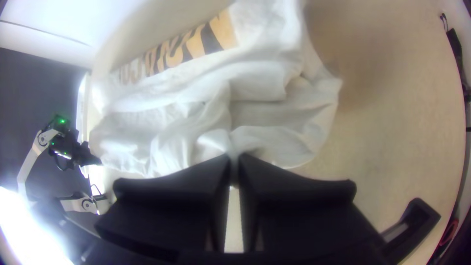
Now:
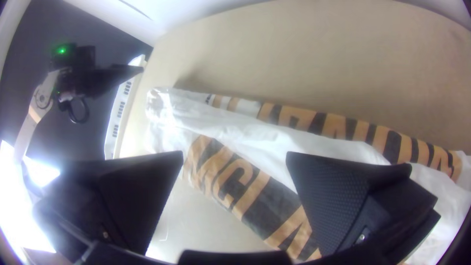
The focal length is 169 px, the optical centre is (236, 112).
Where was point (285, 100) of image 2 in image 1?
[147, 50]
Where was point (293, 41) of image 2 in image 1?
[151, 21]
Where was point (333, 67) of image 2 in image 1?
[165, 23]
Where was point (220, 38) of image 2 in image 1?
[124, 37]
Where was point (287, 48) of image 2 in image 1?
[149, 26]
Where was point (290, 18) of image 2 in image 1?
[152, 10]
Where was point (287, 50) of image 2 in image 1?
[149, 27]
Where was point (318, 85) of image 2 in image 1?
[159, 35]
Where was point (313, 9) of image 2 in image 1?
out of view
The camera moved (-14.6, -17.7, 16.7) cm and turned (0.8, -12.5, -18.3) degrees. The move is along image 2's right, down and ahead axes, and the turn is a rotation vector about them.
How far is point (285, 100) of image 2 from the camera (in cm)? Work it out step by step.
In image 1: (147, 50)
Lens distortion: too large to triangulate
Estimated depth ≈ 21.9 cm
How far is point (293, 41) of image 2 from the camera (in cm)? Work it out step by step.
In image 1: (151, 21)
Lens distortion: too large to triangulate
Estimated depth ≈ 23.6 cm
